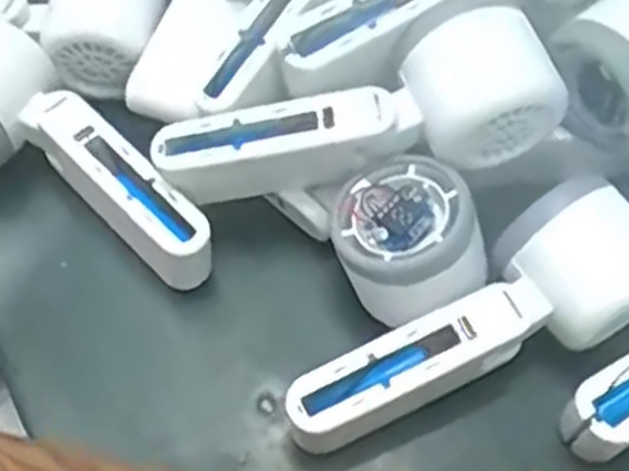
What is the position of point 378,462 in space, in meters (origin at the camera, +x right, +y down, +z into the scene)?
(0.026, 0.092, 0.370)

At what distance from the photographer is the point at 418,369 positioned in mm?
346

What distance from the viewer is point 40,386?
1.306 ft

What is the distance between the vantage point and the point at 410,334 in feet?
1.159

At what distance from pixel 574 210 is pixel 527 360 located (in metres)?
0.068

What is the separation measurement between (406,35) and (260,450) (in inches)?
7.16

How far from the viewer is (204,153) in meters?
0.364

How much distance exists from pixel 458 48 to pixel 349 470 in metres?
0.176

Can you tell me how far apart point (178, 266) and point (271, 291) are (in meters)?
0.055

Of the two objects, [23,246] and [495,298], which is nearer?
[495,298]

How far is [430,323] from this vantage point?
0.354 metres

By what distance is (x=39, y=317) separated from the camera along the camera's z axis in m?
0.399

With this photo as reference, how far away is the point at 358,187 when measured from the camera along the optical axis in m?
0.375

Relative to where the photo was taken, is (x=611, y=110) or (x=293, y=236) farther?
(x=293, y=236)

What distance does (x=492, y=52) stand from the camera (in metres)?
0.355

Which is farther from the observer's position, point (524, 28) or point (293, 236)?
point (293, 236)

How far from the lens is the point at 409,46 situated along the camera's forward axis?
36.9 centimetres

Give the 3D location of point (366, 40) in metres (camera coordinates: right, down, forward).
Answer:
(0.021, -0.080, 0.366)

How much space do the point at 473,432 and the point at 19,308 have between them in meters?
0.203

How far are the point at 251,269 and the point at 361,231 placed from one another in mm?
71

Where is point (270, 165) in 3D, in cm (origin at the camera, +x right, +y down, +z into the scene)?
(-1.8, -2.8, 36.6)
